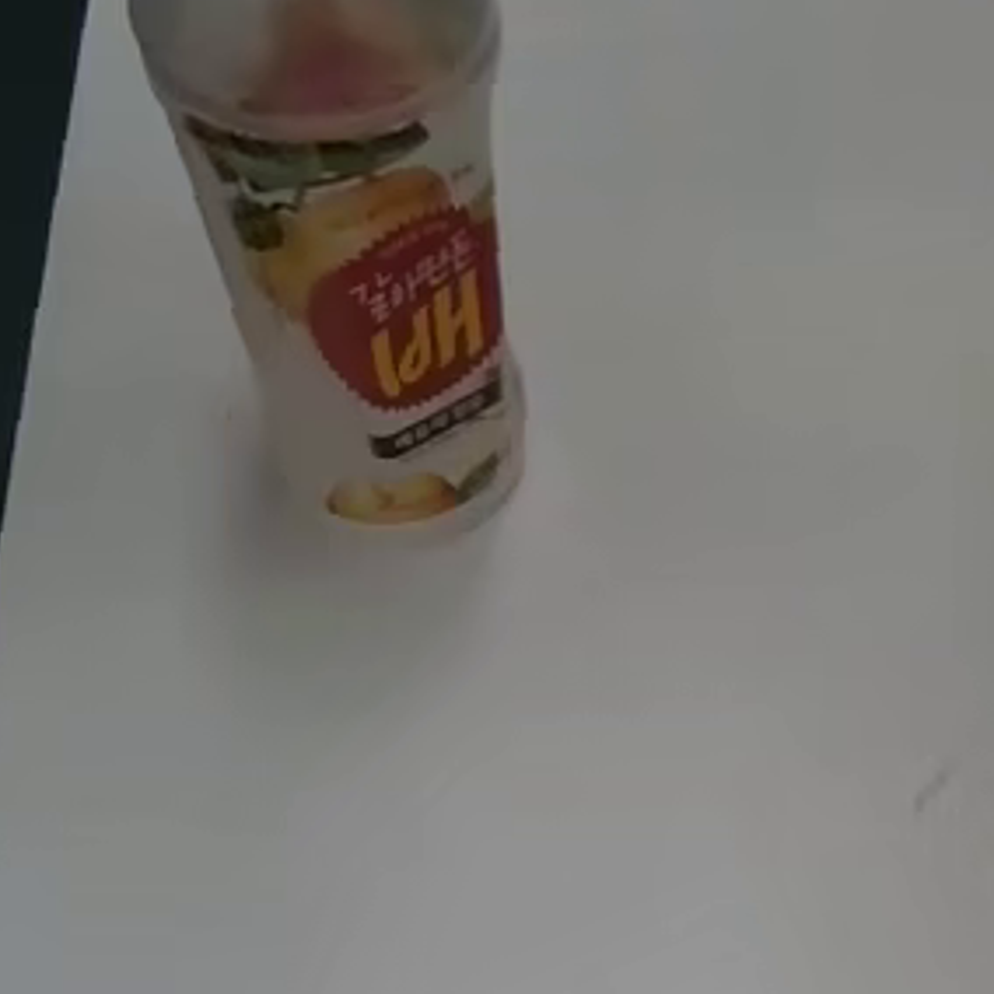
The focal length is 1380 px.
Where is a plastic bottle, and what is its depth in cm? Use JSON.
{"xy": [334, 103], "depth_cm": 24.1}
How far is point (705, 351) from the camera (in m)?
0.406
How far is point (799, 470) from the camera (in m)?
0.390
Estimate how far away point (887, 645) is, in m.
0.367
